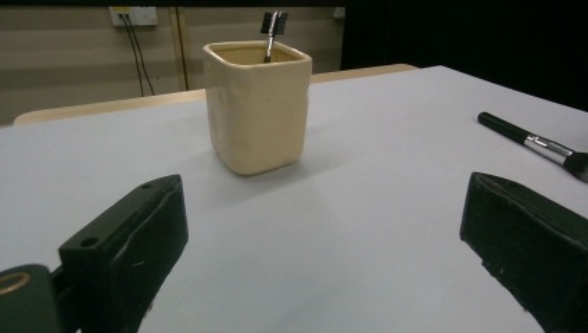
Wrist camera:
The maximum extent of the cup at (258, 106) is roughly 13.4 centimetres.
